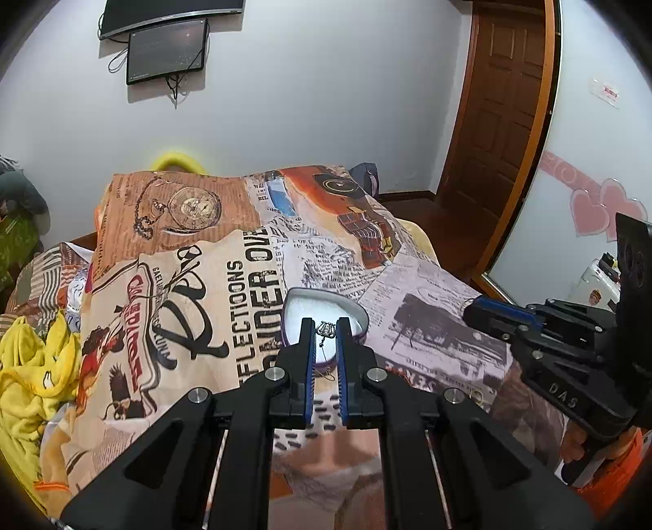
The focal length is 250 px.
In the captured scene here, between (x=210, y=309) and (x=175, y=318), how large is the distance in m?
0.049

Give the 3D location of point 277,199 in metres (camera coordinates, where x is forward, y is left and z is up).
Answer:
(0.678, 0.138, 0.178)

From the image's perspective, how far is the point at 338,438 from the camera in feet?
0.622

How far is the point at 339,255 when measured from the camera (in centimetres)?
42.0

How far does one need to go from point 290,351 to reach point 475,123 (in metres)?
2.167

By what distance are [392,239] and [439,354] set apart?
28.8 centimetres

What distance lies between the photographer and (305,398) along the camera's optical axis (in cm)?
7.0

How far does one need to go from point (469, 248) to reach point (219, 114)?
6.001 feet

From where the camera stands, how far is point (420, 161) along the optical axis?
6.240 ft

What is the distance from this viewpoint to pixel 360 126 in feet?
4.829

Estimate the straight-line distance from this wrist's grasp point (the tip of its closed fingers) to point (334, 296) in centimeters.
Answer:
16.9

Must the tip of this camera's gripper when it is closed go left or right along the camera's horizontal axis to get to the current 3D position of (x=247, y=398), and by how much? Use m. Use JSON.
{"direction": "left", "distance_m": 0.023}

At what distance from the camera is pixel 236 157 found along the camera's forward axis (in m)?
1.248

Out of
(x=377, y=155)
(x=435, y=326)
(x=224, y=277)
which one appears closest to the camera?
(x=435, y=326)

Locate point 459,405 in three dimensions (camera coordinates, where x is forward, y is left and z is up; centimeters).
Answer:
(5.9, -4.0, -4.3)

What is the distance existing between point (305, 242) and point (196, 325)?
22.3cm

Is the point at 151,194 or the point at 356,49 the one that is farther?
the point at 356,49

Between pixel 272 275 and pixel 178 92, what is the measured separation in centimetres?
119.1

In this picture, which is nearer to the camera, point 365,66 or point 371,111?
point 365,66

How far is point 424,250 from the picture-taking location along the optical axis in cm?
57.3

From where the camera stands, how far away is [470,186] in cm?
173.7

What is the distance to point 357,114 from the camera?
1.399 meters

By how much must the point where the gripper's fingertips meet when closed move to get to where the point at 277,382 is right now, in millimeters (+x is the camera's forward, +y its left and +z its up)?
(-58, 15, -3)

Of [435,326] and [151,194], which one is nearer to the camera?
[435,326]

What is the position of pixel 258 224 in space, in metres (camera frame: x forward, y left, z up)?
(0.537, 0.149, 0.085)

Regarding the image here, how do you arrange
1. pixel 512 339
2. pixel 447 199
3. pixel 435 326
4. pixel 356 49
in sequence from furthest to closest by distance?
pixel 447 199 > pixel 356 49 > pixel 435 326 > pixel 512 339

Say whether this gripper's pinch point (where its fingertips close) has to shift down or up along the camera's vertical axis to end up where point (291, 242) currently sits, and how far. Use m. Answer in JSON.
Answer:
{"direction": "up", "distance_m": 0.068}
